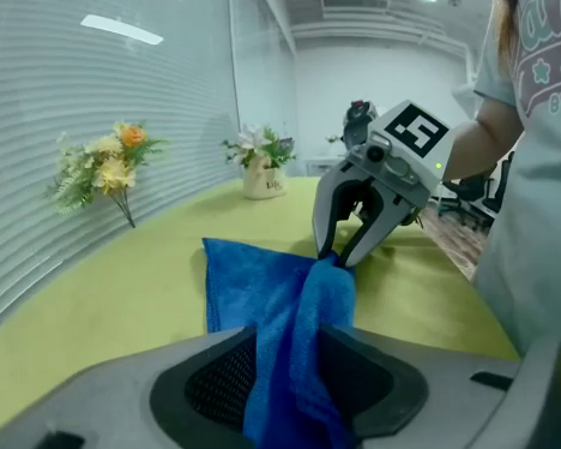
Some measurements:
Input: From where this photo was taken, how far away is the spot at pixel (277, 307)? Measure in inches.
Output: Roughly 5.5 inches
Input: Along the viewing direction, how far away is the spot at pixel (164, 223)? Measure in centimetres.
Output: Roughly 37.2 centimetres
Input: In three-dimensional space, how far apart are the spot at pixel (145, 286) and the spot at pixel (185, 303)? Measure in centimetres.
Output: Roughly 7.1 centimetres
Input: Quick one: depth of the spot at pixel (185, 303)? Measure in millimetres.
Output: Roughly 158 millimetres
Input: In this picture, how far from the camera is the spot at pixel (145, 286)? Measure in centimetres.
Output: Roughly 18.1 centimetres
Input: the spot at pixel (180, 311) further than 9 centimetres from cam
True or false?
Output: True
